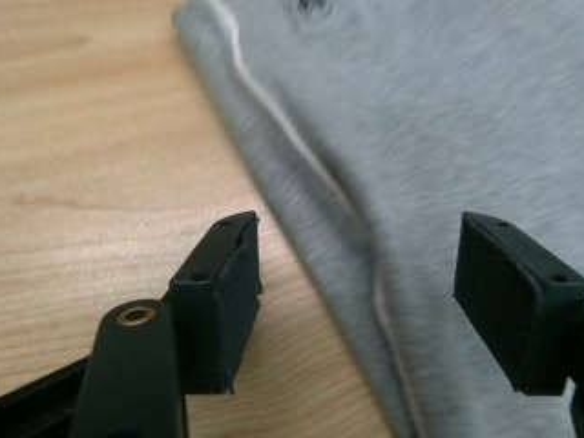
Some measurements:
Please determine whether the spot at 249,415 is closer to the camera than the grey garment seen at 517,117. Reply YES or NO. -> YES.
How far off is the spot at 236,239 from whoever took this picture (cm)? -> 7.8 centimetres.
How far does the camera sit from the spot at 431,303 (cm)? -> 9.6 centimetres.
